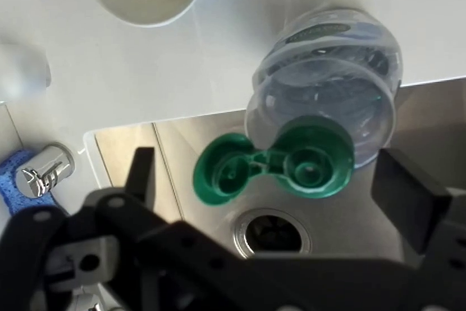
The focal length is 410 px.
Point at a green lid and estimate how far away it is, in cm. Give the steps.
Pixel: (309, 159)
Edge pixels: (196, 164), (354, 154)
Apparent size = √((354 - 196)² + (164 - 154)²) = 158 px
Real size ≈ 5.7 cm
Depth = focal length × real size / apparent size = 410 × 5.7 / 158 = 14.8 cm
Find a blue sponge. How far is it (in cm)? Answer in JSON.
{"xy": [1, 177], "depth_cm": 44.2}
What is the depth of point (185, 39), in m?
0.38
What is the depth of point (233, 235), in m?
0.68
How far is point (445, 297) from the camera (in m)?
0.07
